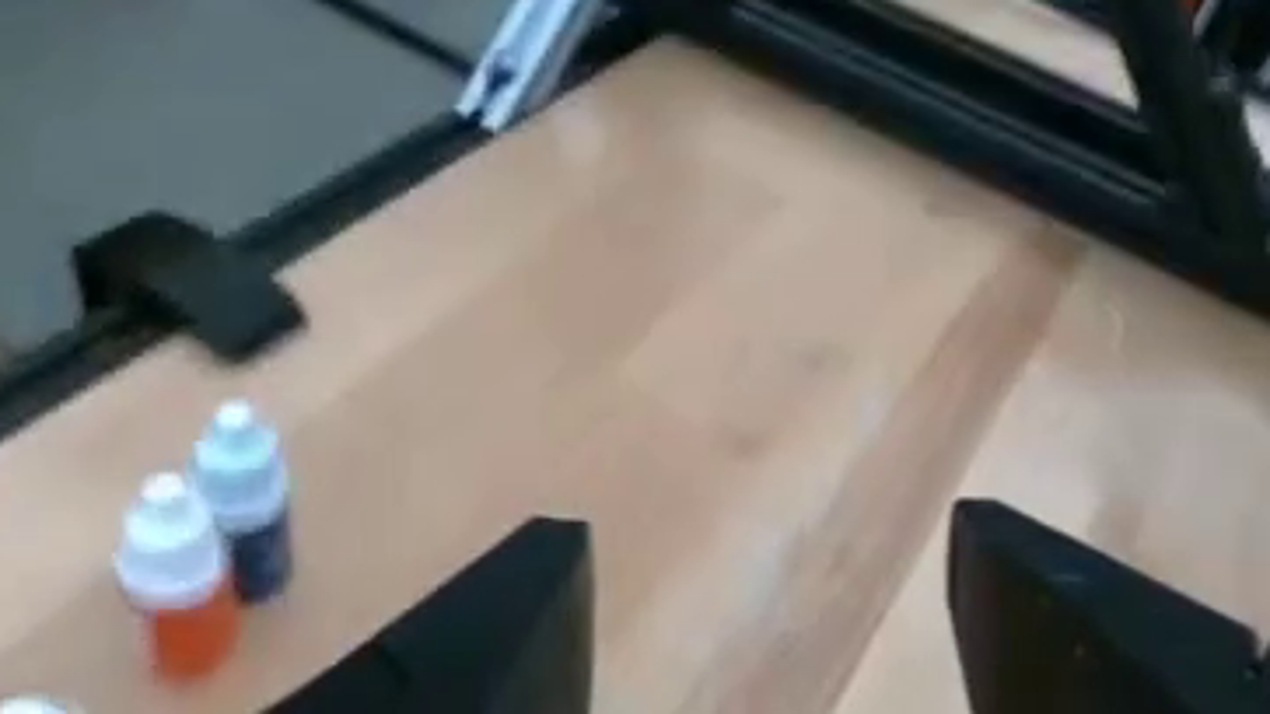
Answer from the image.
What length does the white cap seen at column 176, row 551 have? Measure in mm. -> It comes to about 23 millimetres.
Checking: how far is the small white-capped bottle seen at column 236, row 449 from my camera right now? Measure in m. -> It's 0.21 metres away.
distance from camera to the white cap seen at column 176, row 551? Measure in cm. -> Approximately 20 centimetres.
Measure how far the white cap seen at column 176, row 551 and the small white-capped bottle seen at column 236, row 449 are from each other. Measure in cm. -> 2 centimetres or so.
